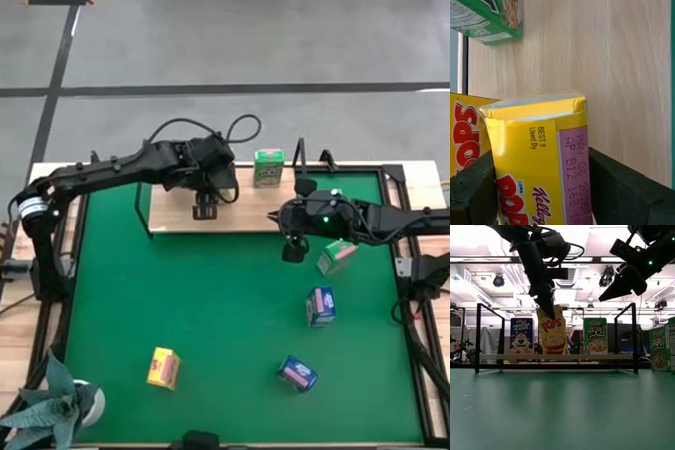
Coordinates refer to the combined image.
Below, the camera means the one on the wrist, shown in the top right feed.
<question>For this image, is pixel <614, 121> less than 500 millimetres away from the camera?</question>
<answer>yes</answer>
<question>For this image, is pixel <621, 159> less than 140 millimetres away from the camera?</question>
<answer>no</answer>
<question>For this image, is the yellow box at pixel <537, 172> less than 30 millimetres away from the camera?</question>
<answer>no</answer>
<question>For this image, is pixel <512, 128> less than 160 millimetres away from the camera?</question>
<answer>yes</answer>
<question>For this image, is pixel <500, 131> less than 38 millimetres away from the camera?</question>
<answer>no</answer>
<question>For this image, is pixel <561, 42> less than 400 millimetres away from the camera?</question>
<answer>yes</answer>
<question>Check whether the distance from the camera to pixel <486, 184> is below 44 millimetres.</question>
<answer>no</answer>
<question>If I'm looking through this camera, how far away is pixel <596, 32> in mm? Reply in plain English.</question>
<answer>216 millimetres or so.</answer>
